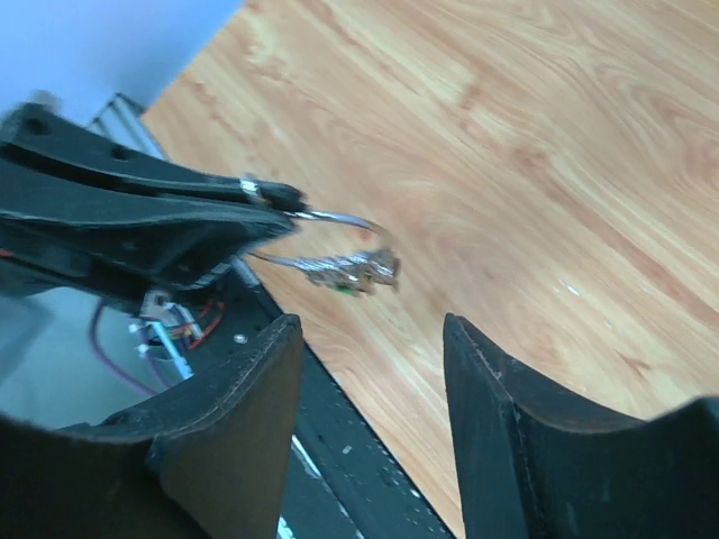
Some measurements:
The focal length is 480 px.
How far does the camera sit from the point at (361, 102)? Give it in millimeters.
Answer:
Roughly 509 millimeters from the viewpoint.
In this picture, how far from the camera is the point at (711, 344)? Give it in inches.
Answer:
About 13.9 inches from the camera.
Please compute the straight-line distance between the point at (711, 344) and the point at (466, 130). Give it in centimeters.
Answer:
Around 27.1 centimeters, point to point.
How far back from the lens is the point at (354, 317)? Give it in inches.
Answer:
About 18.3 inches from the camera.
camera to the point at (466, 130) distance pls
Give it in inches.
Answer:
About 18.1 inches from the camera.
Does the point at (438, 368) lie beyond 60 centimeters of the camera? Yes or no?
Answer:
No
